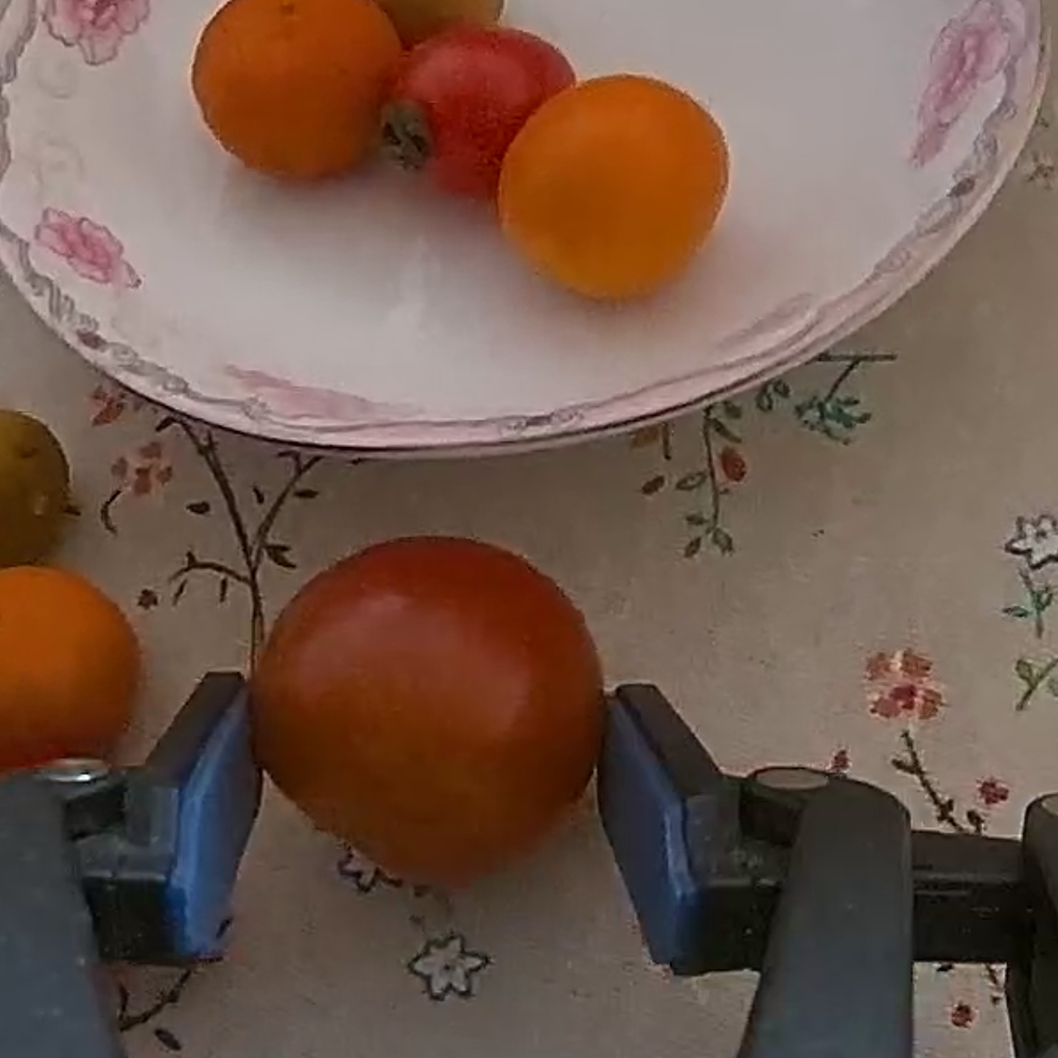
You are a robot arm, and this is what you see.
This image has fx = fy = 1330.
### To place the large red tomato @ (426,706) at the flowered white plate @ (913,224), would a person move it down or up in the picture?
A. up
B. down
A

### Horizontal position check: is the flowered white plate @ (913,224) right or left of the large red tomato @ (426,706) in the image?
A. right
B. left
A

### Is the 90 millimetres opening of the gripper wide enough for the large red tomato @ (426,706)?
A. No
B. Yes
B

